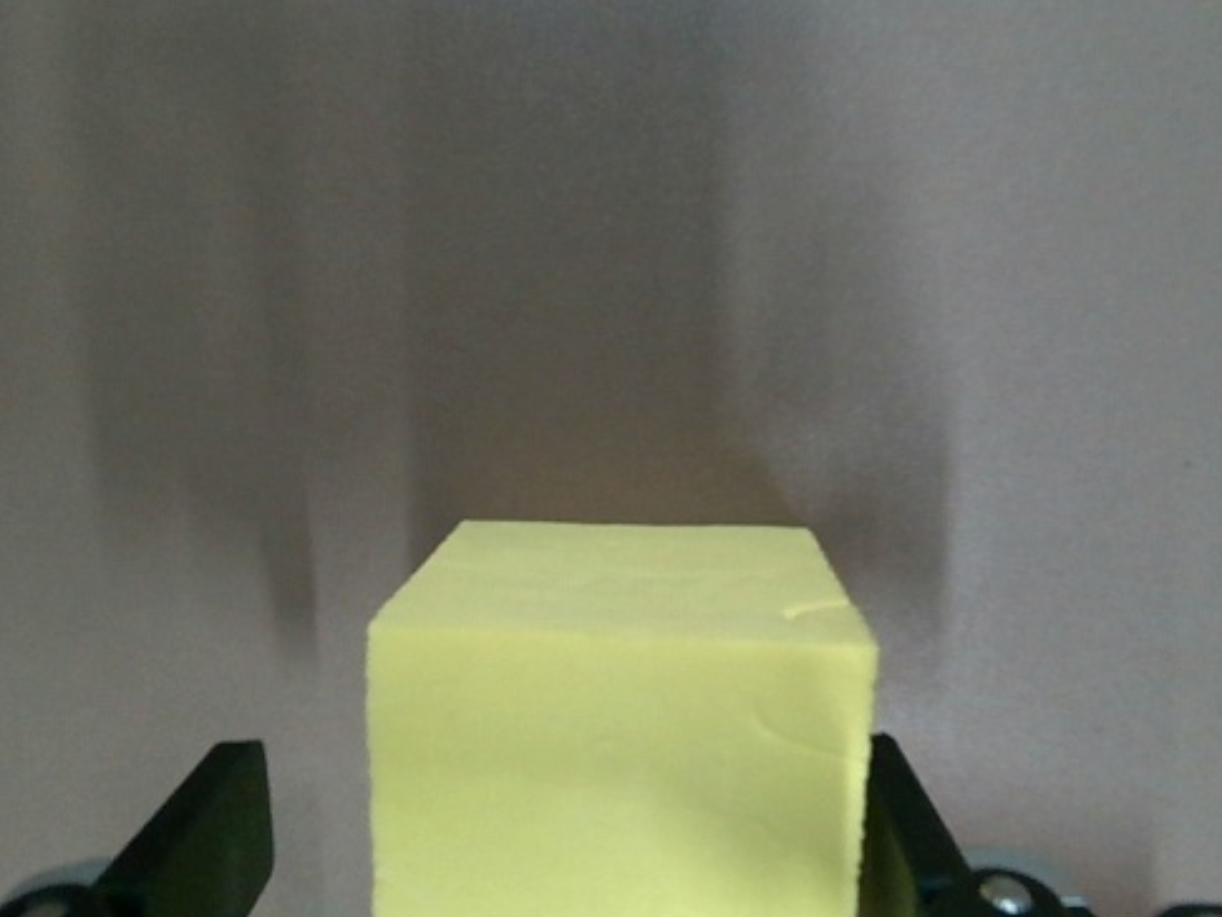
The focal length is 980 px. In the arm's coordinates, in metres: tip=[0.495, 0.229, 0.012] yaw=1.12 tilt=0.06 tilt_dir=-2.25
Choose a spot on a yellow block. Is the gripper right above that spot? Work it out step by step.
Yellow block: at (618, 757)
Spot straight below the gripper: (559, 749)
Offset right in the image ≈ 0.013 m
Offset up in the image ≈ 0.021 m
Image right, in the arm's axes = (cos(yaw), sin(yaw)) = (cos(1.12), sin(1.12)) = (0.436, 0.900)
Image up, in the arm's axes = (-sin(yaw), cos(yaw)) = (-0.900, 0.436)
Move = offset right · image right + offset up · image up = 0.013 · (0.436, 0.900) + 0.021 · (-0.900, 0.436) = (-0.013, 0.021) m
New position = tip + move = (0.495, 0.229) + (-0.013, 0.021) = (0.482, 0.250) m
Distance to move = √((-0.013)² + 0.021²) = 0.025 m
Lined up (within 0.02 m)? 0.025 ≥ 0.02, so no
